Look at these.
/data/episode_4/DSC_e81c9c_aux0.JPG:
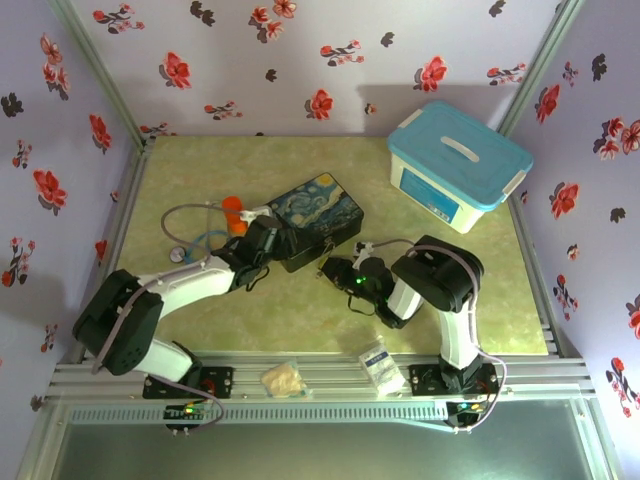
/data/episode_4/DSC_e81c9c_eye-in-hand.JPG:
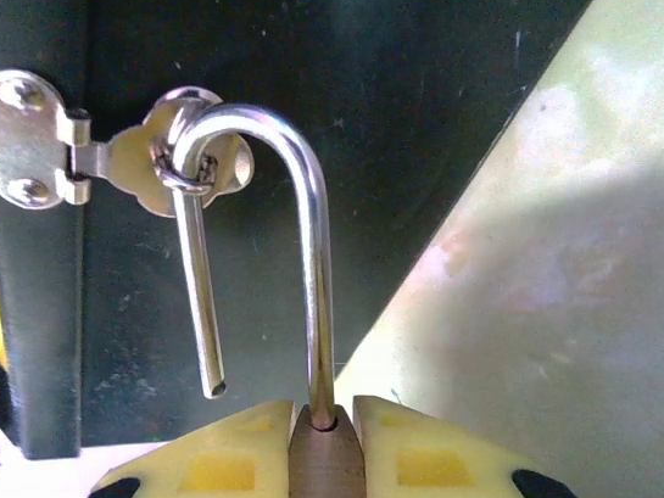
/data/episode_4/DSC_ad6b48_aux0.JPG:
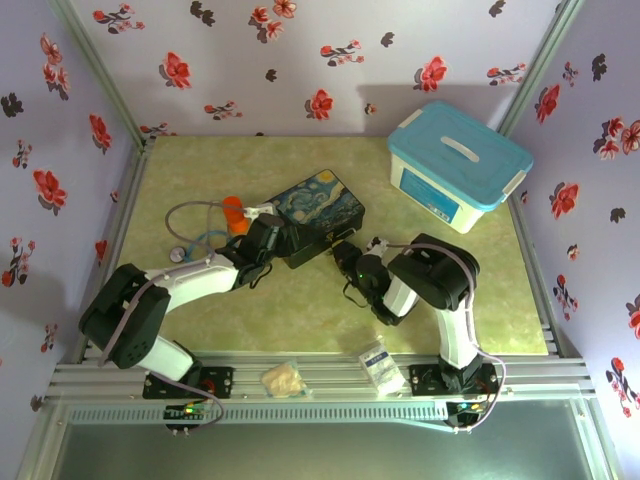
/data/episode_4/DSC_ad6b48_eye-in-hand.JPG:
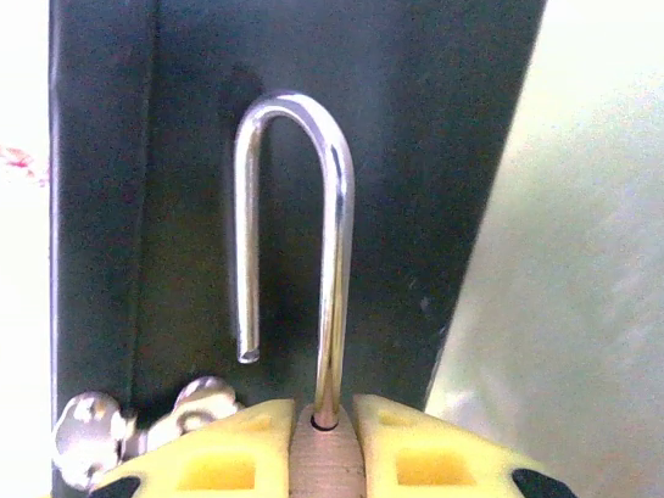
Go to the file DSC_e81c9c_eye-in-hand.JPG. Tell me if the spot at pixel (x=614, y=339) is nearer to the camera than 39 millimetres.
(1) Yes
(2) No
2
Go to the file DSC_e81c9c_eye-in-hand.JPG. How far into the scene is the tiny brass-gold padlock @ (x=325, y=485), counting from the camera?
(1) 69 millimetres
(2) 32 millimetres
1
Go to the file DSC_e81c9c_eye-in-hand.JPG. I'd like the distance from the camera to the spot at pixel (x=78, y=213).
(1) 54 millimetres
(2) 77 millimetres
2
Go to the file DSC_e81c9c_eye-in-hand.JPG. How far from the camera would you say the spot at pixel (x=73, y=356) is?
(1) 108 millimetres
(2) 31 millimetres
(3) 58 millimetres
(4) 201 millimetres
1
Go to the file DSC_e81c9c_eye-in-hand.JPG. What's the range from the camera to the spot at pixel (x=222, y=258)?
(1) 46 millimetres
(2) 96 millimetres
2
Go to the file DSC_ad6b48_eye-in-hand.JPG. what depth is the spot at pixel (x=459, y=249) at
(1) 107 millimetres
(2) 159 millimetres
1
